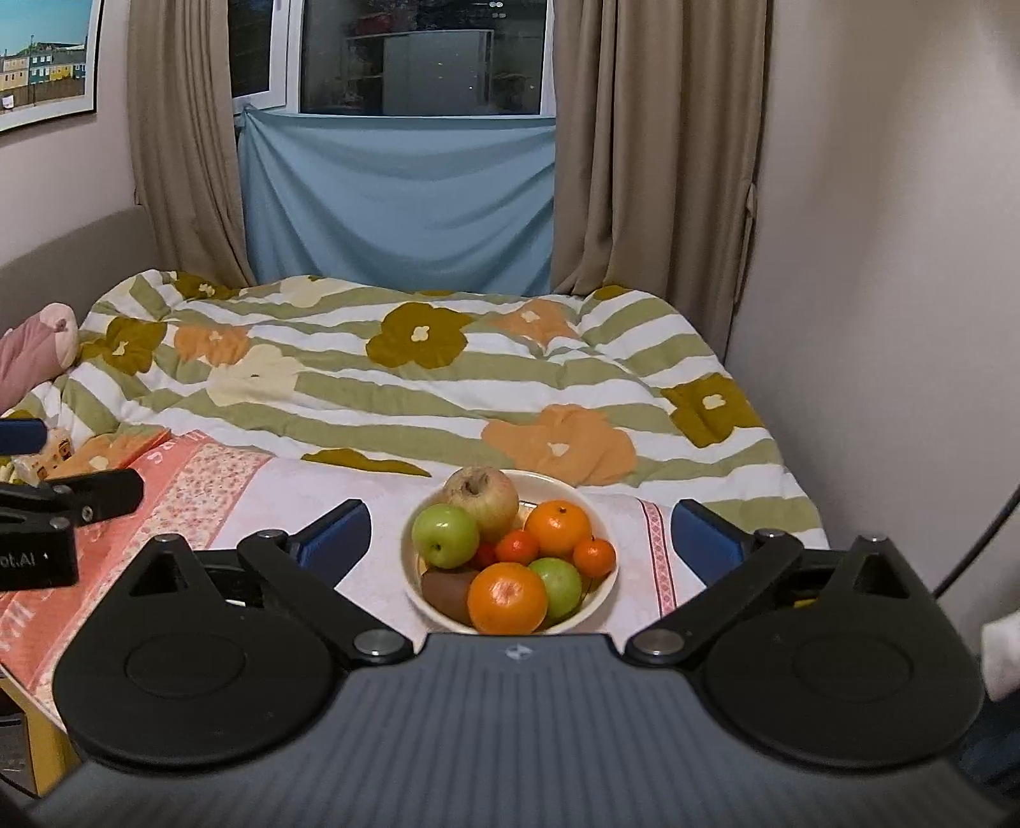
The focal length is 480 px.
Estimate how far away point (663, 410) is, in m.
0.939
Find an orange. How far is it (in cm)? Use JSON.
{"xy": [508, 602], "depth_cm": 31.8}
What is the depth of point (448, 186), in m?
1.487
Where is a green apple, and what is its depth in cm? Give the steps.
Position in the image: (444, 533)
Opposite edges: (423, 509), (467, 562)
Apparent size = √((467 - 423)² + (562 - 509)²) = 69 px
Physical size ≈ 5.5 cm
Depth = focal length × physical size / apparent size = 480 × 5.5 / 69 = 38.3 cm
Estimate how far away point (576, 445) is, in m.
0.858
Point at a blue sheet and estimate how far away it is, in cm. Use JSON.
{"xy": [387, 202], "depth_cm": 150.5}
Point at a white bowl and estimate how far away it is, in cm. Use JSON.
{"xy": [536, 490], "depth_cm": 48.3}
